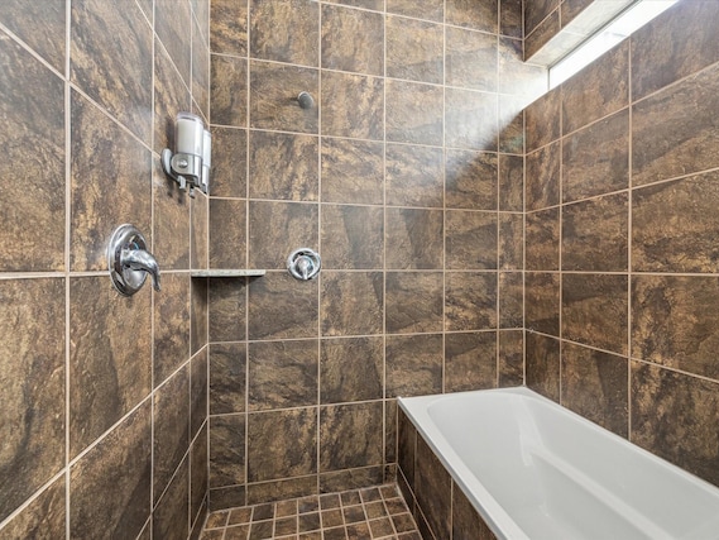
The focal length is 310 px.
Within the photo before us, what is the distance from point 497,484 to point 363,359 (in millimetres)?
782

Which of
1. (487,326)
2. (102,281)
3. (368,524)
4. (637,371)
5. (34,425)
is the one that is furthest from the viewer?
(487,326)

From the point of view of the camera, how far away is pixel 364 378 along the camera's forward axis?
150 centimetres

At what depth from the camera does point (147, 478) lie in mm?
820

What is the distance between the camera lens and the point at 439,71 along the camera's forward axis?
5.11 ft

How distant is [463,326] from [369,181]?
2.89ft

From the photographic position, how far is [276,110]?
4.67 ft

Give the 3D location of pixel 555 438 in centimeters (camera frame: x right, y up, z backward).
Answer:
(89, -76, -136)

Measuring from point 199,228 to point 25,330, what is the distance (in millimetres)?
842

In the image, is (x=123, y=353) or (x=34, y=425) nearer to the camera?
(x=34, y=425)

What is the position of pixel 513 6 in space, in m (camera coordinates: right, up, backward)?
(0.84, 1.42, -1.64)

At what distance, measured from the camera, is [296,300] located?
57.0 inches

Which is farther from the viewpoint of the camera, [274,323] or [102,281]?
[274,323]

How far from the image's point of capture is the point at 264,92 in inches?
55.8

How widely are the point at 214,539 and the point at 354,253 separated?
51.3 inches

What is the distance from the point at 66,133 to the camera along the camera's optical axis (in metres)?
0.55

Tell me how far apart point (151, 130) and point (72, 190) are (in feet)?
1.23

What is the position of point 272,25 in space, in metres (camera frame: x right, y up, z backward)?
(-0.39, 1.11, -1.42)

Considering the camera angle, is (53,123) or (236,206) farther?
(236,206)

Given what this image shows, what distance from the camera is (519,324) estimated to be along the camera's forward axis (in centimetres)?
165

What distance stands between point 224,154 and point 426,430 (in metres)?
1.45

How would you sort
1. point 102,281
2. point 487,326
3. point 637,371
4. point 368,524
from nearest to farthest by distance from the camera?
point 102,281
point 637,371
point 368,524
point 487,326

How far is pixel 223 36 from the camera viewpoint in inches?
54.6
